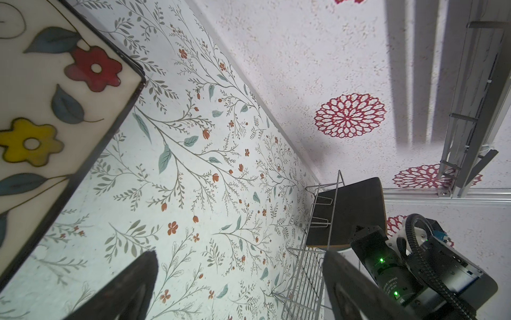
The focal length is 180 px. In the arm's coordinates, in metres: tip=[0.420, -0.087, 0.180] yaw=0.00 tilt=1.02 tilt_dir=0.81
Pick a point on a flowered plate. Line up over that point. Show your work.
Flowered plate: at (71, 84)
Going straight down, the gripper lands at: (122, 227)
Offset right in the picture ≈ -0.066 m
Offset up in the picture ≈ 0.124 m
Picture right, in the arm's axes = (cos(yaw), sin(yaw)) = (cos(0.00), sin(0.00)) = (1.000, 0.000)
Picture up, in the arm's axes = (-sin(yaw), cos(yaw)) = (0.000, 1.000)
Move = offset right * picture right + offset up * picture up = -0.066 * (1.000, 0.000) + 0.124 * (0.000, 1.000) = (-0.066, 0.124) m
Goal = tip + move = (0.420, -0.087) + (-0.066, 0.124) = (0.354, 0.037) m
Length of the move = sqrt((-0.066)^2 + 0.124^2) = 0.140 m
Lined up before moving (within 0.02 m)? 0.140 >= 0.02, so no
